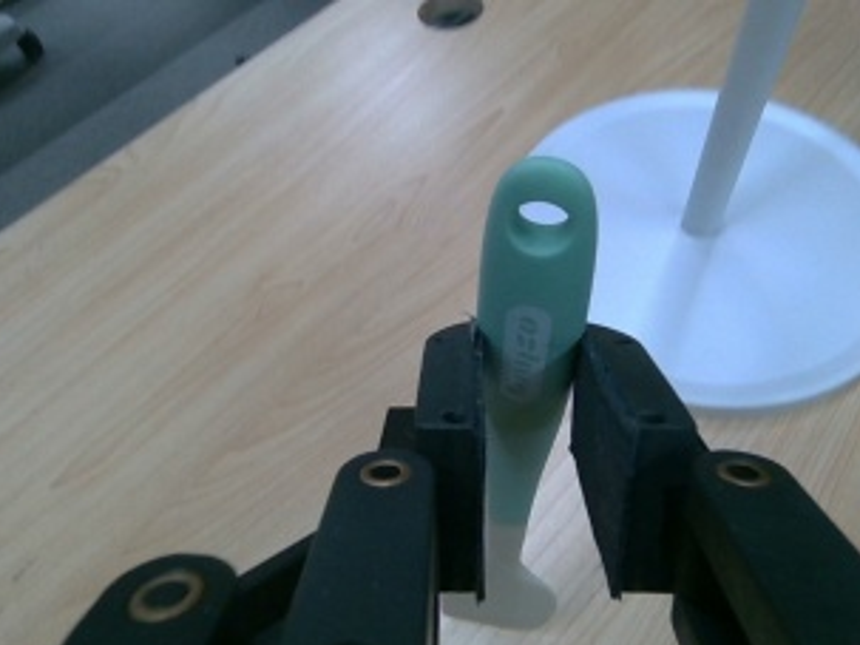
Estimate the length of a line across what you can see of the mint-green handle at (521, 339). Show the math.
Actual size ≈ 1.6 cm
Opposite edges: (482, 336), (576, 345)
Size in pixels = √((576 − 482)² + (345 − 336)²) = 94 px
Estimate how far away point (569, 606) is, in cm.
24.5
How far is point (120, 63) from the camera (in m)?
1.456
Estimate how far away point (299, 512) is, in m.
0.276
